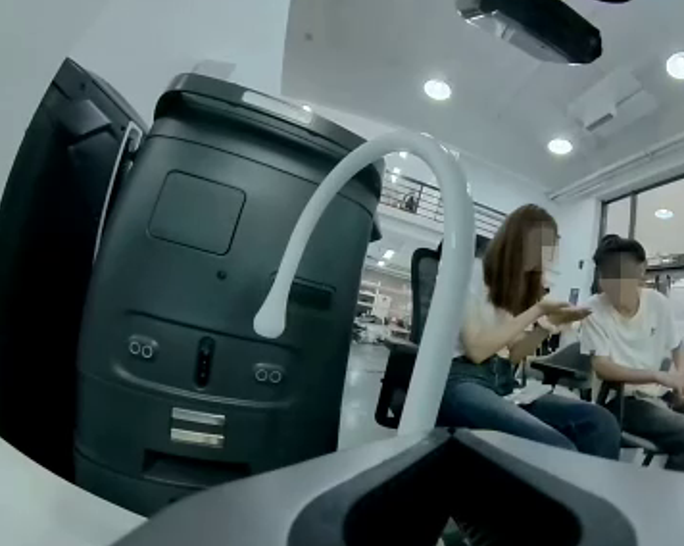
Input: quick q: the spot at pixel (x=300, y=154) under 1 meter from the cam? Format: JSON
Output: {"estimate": true}
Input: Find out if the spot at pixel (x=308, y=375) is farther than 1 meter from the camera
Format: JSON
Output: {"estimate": false}
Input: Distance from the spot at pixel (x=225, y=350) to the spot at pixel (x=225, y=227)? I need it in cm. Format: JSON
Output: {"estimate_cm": 21.0}
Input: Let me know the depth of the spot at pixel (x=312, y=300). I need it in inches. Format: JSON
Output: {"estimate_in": 22.2}
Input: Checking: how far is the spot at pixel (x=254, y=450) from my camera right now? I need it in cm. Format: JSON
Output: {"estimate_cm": 51.7}
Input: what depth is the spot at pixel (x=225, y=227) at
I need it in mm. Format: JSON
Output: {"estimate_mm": 527}
